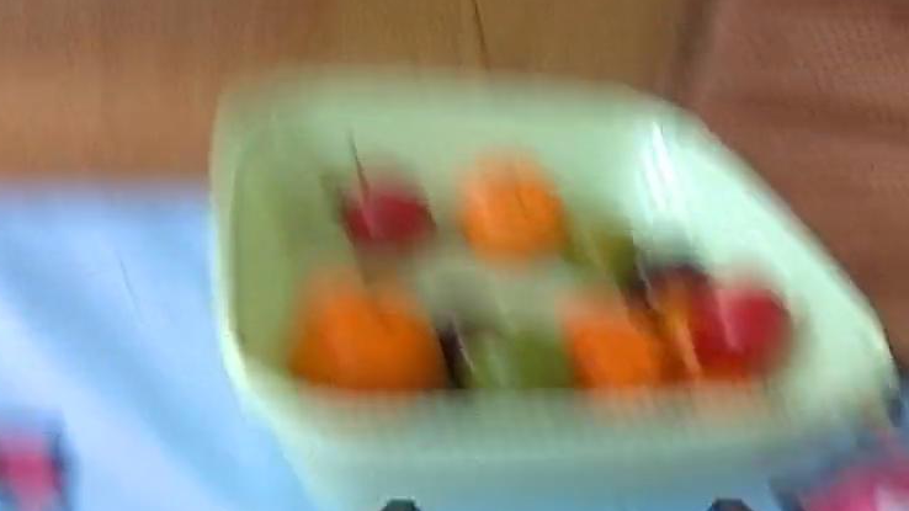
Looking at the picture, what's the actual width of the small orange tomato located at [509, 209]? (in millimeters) About 37 millimeters.
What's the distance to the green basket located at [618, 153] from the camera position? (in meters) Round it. About 0.34 meters.
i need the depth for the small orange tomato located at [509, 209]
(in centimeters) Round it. About 31 centimeters.
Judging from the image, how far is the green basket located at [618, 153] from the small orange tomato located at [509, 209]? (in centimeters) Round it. About 5 centimeters.
